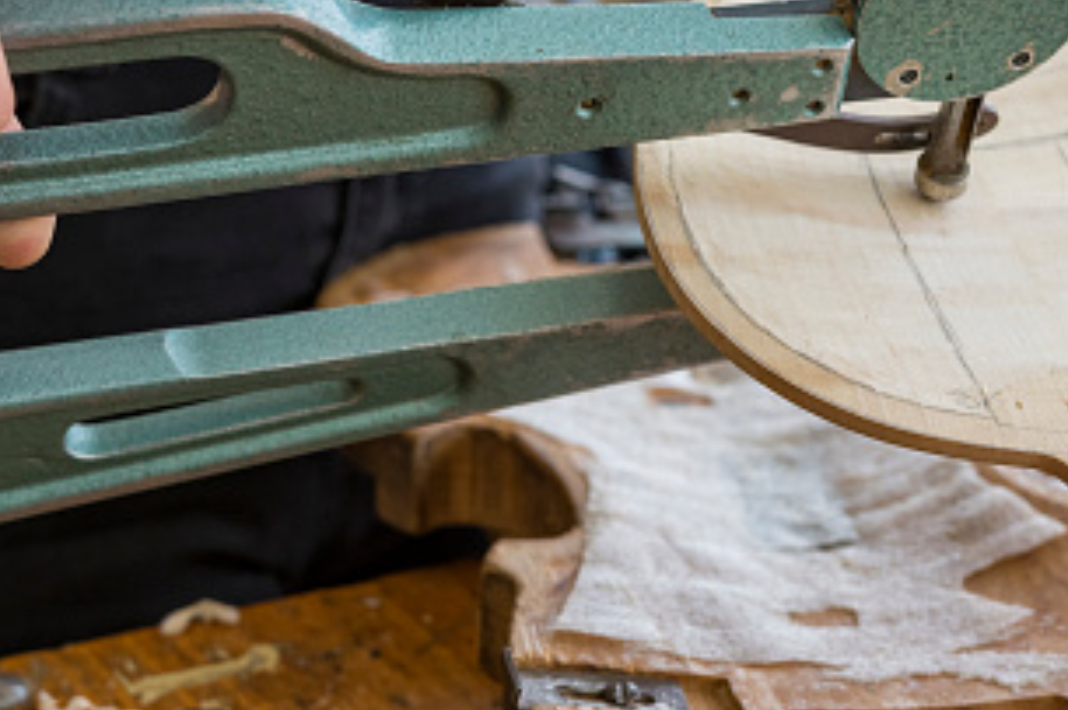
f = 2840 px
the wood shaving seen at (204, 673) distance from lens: 72.7 cm
